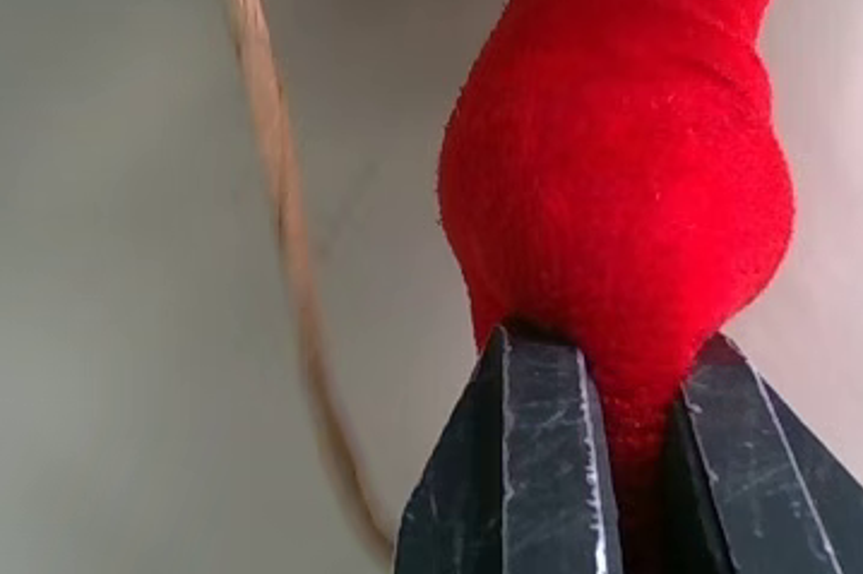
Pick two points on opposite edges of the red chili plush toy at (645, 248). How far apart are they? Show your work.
True span ~ 3.2 cm
Opposite edges: (451, 240), (782, 255)
Span in the image = sqrt((782 - 451)**2 + (255 - 240)**2) = 331 px
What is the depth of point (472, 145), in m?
0.091
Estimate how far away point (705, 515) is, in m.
0.065
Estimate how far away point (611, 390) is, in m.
0.075
